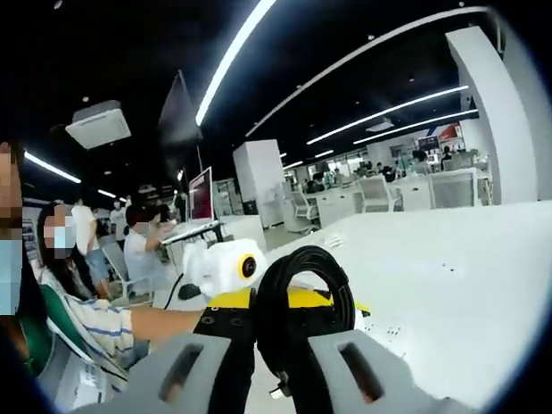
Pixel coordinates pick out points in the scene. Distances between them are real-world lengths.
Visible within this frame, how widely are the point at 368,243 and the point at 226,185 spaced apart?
17.547 feet

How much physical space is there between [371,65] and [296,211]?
3236 mm

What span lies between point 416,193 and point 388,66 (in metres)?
2.167

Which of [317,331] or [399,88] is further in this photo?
[399,88]

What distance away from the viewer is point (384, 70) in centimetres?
215.0

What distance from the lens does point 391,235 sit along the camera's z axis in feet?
1.502

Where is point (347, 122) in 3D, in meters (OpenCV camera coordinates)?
(1.942, -2.274, 4.483)

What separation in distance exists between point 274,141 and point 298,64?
3172mm

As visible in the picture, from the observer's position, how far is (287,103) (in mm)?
3437

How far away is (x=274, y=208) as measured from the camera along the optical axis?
5.011 metres

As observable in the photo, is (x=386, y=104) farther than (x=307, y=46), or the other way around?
(x=386, y=104)

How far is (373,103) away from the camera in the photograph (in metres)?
3.504

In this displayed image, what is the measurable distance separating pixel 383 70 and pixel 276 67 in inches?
72.18

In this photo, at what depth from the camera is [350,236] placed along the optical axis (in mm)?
563

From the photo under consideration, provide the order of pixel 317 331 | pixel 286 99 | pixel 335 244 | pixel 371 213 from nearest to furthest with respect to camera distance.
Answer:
pixel 317 331, pixel 335 244, pixel 371 213, pixel 286 99

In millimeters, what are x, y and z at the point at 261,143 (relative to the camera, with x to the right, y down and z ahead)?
(-402, -1826, 5177)

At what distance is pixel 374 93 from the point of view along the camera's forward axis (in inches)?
118.54

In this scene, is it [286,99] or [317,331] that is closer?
[317,331]

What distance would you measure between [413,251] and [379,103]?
4.568m

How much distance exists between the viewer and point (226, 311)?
0.080 m

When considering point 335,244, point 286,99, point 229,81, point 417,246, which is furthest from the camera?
point 286,99

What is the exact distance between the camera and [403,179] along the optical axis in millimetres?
2142

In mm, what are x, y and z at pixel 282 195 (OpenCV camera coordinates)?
(147, -263, 4441)
